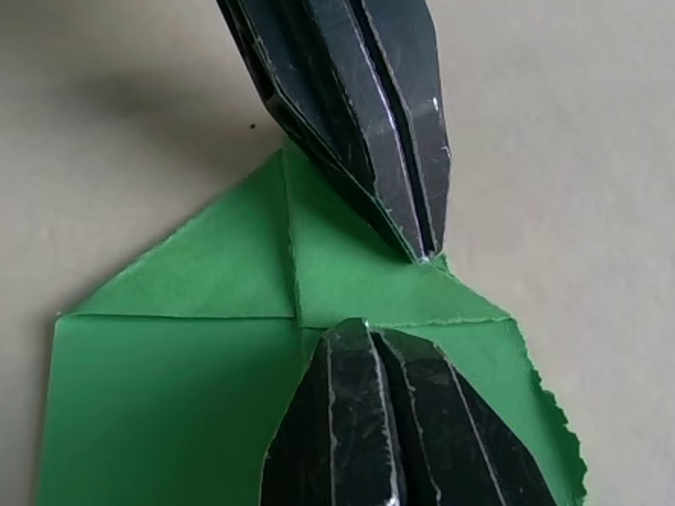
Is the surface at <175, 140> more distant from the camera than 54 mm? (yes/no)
Yes

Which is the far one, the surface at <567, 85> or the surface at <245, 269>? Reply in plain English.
the surface at <567, 85>

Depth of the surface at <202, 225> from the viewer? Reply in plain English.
The surface at <202, 225> sits about 121 mm away.

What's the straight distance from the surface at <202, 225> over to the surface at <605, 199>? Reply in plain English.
I'd say 94 mm.

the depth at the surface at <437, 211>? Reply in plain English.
About 115 mm from the camera.

